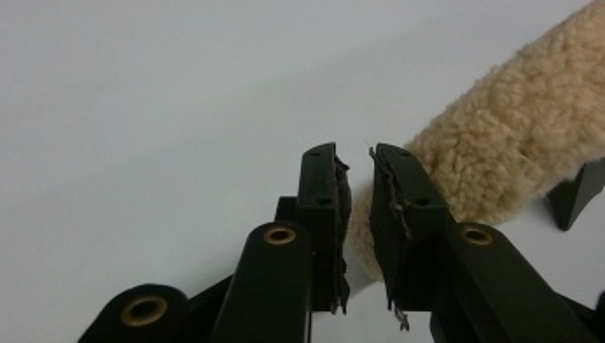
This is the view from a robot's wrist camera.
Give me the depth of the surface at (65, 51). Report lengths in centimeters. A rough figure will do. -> 26 cm.
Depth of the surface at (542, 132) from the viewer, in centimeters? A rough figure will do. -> 10 cm.
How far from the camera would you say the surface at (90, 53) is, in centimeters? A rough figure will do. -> 26 cm.
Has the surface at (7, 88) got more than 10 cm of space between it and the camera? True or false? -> True.
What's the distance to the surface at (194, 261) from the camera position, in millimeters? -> 172 mm.
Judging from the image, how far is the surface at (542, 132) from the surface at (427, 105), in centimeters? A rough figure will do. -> 16 cm.
